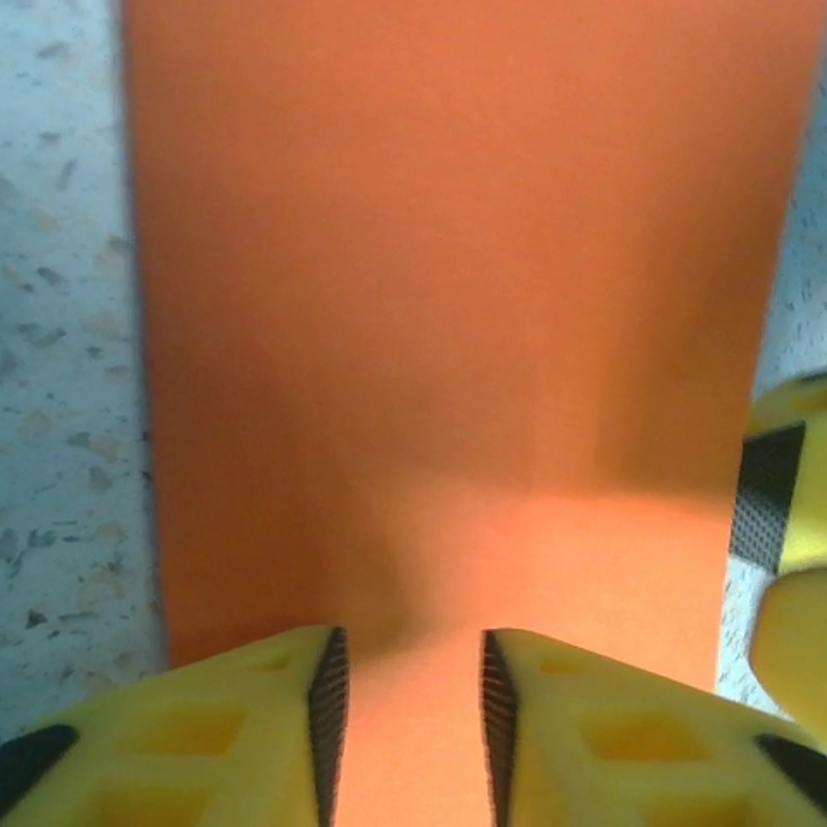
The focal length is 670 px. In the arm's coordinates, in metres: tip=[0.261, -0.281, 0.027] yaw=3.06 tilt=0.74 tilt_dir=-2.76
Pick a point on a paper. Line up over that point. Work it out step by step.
Paper: at (457, 345)
Where the gripper would land: (370, 629)
Gap right in the image ≈ 0.014 m
Gap up in the image ≈ 0.043 m
Image right, in the arm's axes = (cos(yaw), sin(yaw)) = (cos(3.06), sin(3.06)) = (-0.997, 0.082)
Image up, in the arm's axes = (-sin(yaw), cos(yaw)) = (-0.082, -0.997)
Move = gap right × image right + gap up × image up = 0.014 × (-0.997, 0.082) + 0.043 × (-0.082, -0.997) = (-0.017, -0.042) m
Target = tip + move = (0.261, -0.281) + (-0.017, -0.042) = (0.244, -0.323) m
Length of the move = √((-0.017)² + (-0.042)²) = 0.045 m
Already lined up (within 0.02 m)? 0.045 ≥ 0.02, so no
